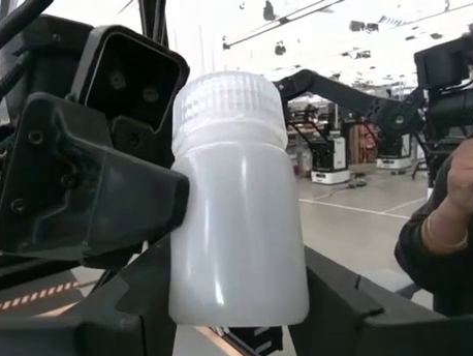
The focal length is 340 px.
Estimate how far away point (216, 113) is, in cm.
8.8
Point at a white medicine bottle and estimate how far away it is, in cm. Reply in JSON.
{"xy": [238, 208], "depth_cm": 7.6}
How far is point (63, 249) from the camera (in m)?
0.11
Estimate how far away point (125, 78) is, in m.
0.16
